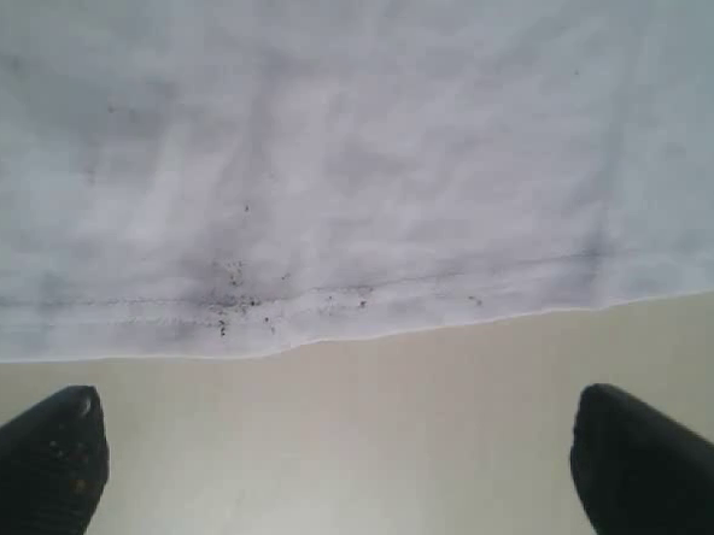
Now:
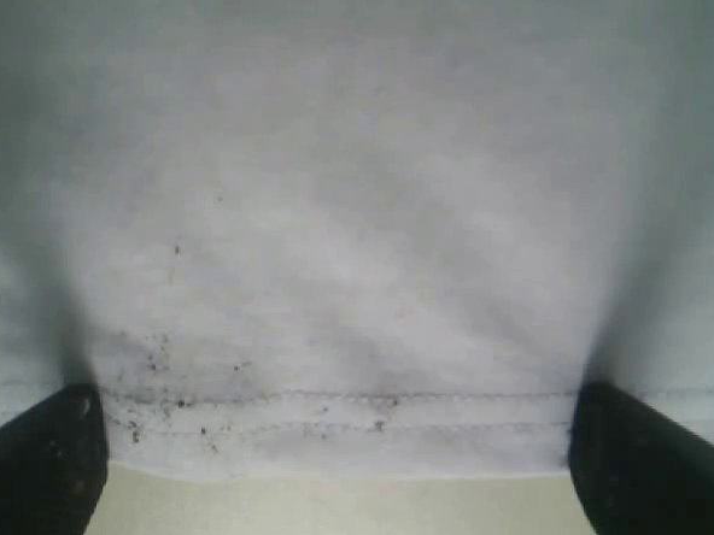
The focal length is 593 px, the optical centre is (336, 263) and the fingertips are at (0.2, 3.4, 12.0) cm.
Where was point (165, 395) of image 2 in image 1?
[242, 300]
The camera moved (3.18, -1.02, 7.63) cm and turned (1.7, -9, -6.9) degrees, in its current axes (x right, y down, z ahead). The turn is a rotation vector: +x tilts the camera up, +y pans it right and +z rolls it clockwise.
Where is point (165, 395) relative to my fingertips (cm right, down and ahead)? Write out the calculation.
Same point in image 1: (242, 300)
Lens distortion: small
With the camera's turn undone = (242, 300) rotated by (-1.7, 9, 6.9) degrees = (331, 311)
Disparity in x = 331 - 165 = 166 px
Pixels from centre = 331 - 336 = -5 px
Depth = (focal length * move right - pixels from centre * move ahead) / disparity = (593 * 3.18 - (-5) * 7.63) / 166 = (1885.74 - (-38.15)) / 166 = 1923.89 / 166 = 11.6 cm
Right of the camera = (x - centre x) * depth / focal length = (165 - 336) * 11.6 / 593 = -3.3 cm
Down from the camera = (y - centre y) * depth / focal length = (395 - 263) * 11.6 / 593 = 2.6 cm
From the fingertips = (right, down, depth) - fingertips = (-3.3, 2.6, 11.6) - (0.2, 3.4, 12.0) = (-3.5, -0.8, -0.4) cm
Between the fingers? maybe
